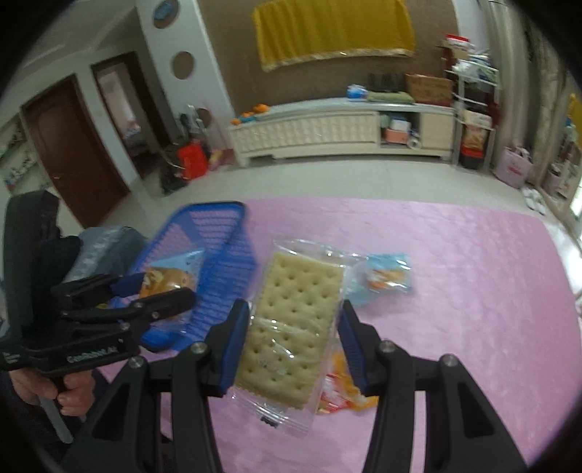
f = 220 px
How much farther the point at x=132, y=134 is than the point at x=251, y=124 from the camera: 1.70 metres.
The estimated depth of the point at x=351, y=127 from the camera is 1.30 metres.
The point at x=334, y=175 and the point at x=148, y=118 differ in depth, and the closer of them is the point at x=334, y=175.
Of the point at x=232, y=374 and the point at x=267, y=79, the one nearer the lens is the point at x=232, y=374.
